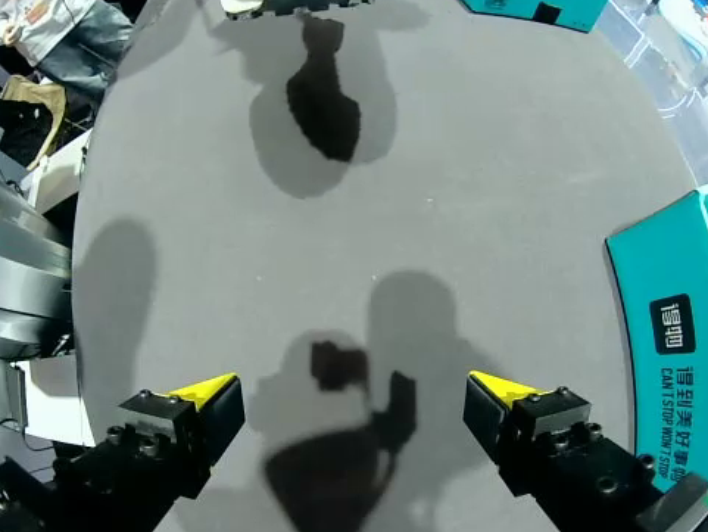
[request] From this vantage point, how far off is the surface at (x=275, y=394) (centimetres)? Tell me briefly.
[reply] The camera is separated from the surface at (x=275, y=394) by 23.9 centimeters.
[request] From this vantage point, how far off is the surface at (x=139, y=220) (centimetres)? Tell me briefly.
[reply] The camera is separated from the surface at (x=139, y=220) by 27.8 centimeters.
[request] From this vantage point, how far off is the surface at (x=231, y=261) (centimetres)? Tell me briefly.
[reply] The camera is separated from the surface at (x=231, y=261) by 26.6 centimeters.
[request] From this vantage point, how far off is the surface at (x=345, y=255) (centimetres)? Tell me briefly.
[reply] The camera is separated from the surface at (x=345, y=255) by 26.5 centimeters.
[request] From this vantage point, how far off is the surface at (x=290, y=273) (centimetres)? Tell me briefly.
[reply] The camera is separated from the surface at (x=290, y=273) by 26.2 centimeters.
